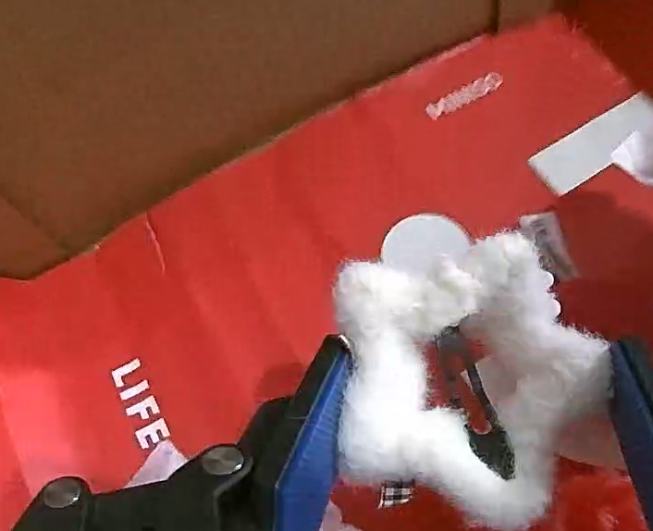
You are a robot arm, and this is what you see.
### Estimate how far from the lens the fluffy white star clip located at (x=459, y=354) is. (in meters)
0.178 metres

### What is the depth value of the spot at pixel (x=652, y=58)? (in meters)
0.208 metres

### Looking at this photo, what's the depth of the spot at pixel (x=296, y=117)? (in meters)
0.227 metres

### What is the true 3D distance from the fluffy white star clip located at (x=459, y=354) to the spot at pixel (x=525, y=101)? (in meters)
0.112 metres

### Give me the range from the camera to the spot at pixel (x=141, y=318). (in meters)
0.209 metres

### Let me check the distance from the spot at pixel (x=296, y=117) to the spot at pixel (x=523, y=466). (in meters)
0.166 metres

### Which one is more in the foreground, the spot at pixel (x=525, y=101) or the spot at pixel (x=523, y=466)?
The spot at pixel (x=523, y=466)

